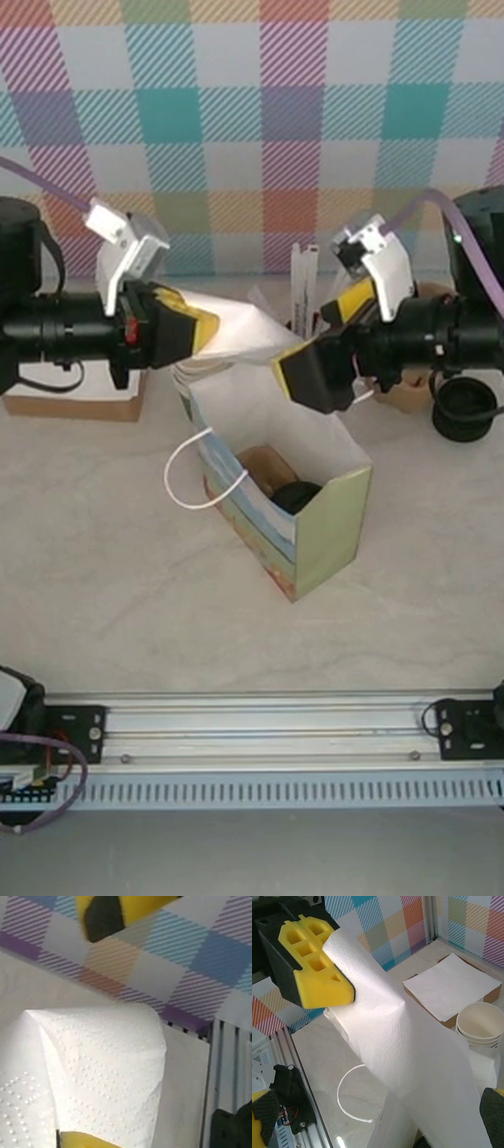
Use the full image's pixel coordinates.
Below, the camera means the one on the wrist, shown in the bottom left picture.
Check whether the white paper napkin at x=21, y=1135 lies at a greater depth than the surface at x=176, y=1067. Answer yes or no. No
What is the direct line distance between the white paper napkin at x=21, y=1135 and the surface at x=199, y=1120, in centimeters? 67.0 cm
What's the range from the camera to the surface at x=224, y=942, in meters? 0.804 m
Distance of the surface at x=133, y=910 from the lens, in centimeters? 18.5 cm
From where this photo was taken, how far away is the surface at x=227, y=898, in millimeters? 754 mm
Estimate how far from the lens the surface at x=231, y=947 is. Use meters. 0.806 m
